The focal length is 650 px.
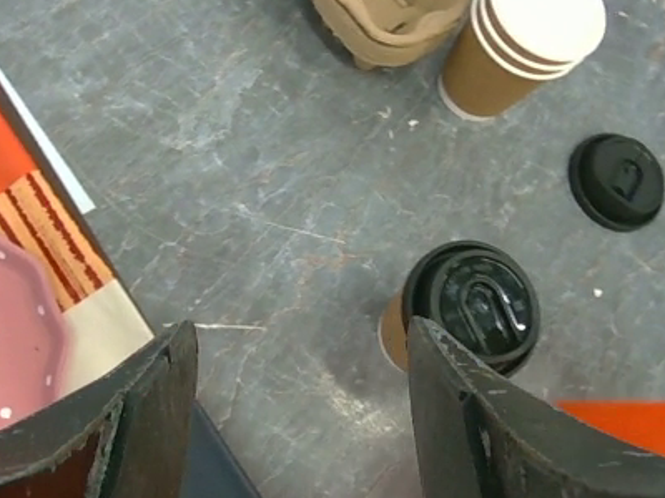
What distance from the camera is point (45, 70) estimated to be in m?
0.464

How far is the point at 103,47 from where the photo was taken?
0.481 meters

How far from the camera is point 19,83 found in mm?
455

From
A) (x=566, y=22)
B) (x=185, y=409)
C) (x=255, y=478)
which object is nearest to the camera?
(x=185, y=409)

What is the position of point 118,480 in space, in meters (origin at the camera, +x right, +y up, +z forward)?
(-0.029, -0.031, 0.087)

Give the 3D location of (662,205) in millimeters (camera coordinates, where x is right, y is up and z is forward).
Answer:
(289, 39, 580)

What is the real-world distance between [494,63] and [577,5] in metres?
0.068

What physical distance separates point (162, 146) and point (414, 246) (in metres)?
0.203

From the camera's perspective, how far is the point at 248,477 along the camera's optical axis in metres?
0.414

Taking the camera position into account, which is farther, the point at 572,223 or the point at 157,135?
the point at 572,223

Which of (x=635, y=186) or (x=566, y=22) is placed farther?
(x=635, y=186)

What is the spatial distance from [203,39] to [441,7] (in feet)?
0.611

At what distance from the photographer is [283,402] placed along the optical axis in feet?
1.451

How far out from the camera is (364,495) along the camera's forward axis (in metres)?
0.439

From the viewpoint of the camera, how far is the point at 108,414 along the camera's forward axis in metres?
0.089

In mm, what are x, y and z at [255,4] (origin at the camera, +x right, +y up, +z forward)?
(-63, 199, 528)

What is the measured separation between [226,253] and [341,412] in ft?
0.450

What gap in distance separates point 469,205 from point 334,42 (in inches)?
6.81

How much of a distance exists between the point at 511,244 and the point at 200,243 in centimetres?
24.6

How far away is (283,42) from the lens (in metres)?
0.524

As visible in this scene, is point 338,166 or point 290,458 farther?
point 338,166

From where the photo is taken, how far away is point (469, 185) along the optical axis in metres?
0.533

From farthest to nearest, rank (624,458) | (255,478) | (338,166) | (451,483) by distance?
(338,166) → (255,478) → (451,483) → (624,458)
